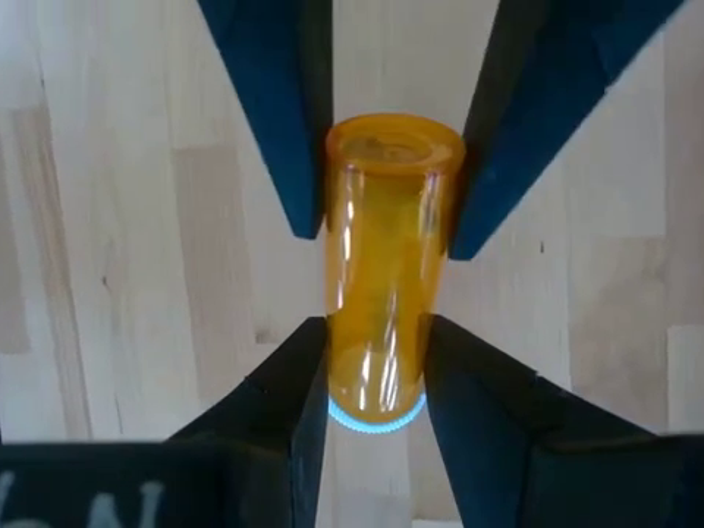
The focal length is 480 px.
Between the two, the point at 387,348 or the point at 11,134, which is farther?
the point at 11,134

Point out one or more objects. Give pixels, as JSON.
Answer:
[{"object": "orange see-through medicine bottle", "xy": [386, 251]}]

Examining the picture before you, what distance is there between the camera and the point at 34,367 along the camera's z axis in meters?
0.345

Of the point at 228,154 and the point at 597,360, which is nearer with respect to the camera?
the point at 597,360

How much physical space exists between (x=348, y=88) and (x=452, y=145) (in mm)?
214

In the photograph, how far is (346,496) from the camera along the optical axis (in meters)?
0.300

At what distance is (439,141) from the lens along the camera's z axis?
0.080 metres

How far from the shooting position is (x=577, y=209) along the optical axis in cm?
25.6

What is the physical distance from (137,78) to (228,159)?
0.085 m

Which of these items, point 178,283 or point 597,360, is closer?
point 597,360

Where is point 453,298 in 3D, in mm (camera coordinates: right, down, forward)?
(58, 20, 274)

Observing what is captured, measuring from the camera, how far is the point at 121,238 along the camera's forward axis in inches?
12.49

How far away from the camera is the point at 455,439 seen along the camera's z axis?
86mm

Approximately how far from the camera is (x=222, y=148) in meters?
0.295

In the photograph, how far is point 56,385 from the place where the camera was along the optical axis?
341 mm

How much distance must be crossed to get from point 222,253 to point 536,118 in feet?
0.853

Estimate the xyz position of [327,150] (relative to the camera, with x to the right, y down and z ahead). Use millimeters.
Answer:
(-4, -19, 79)

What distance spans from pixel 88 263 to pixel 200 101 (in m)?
0.139
